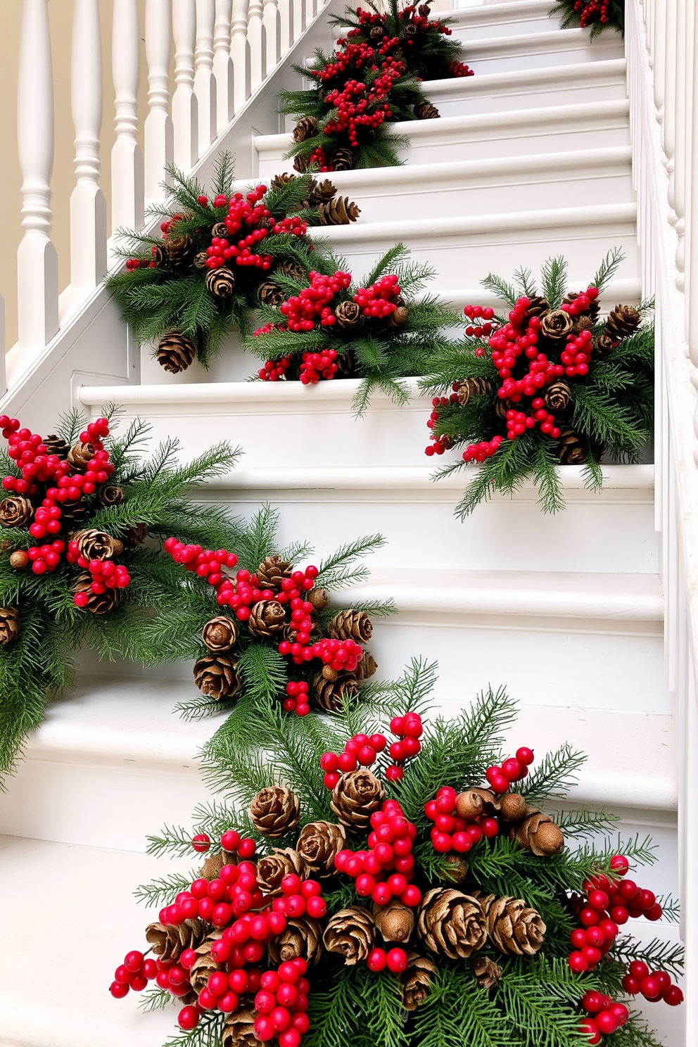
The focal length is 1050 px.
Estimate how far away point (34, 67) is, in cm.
181.8
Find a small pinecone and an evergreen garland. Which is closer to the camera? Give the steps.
Small pinecone: pixel (451, 922), depth ≈ 88.4 cm
Evergreen garland: pixel (543, 386), depth ≈ 144.8 cm
Depths: 88.4 < 144.8
Closer: small pinecone
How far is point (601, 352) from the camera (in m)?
1.487
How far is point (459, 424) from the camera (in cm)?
151.0
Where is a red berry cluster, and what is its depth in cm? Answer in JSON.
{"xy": [385, 858], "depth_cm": 89.6}
